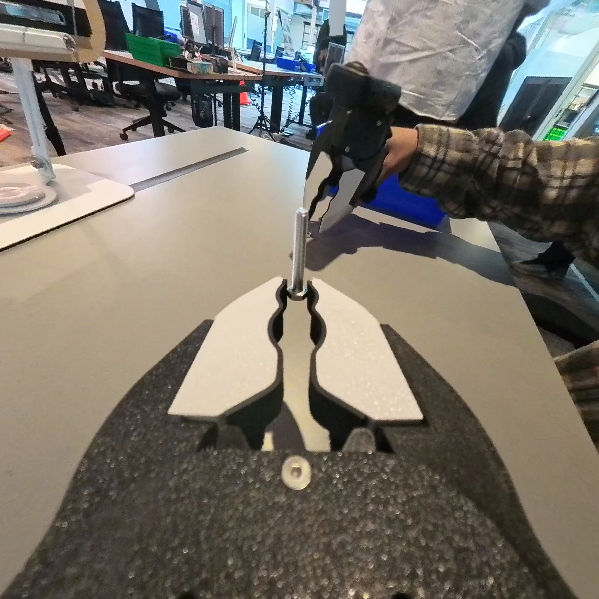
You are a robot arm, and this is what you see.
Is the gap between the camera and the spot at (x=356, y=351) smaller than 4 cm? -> no
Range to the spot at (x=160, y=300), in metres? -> I'd say 0.240 m.
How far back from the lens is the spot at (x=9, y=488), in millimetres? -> 132 mm or so.
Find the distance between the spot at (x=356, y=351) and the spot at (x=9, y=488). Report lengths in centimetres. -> Around 19.6 cm, point to point.
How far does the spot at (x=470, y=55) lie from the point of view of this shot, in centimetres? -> That's 74.2 cm.
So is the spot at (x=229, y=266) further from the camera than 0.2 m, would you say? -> yes
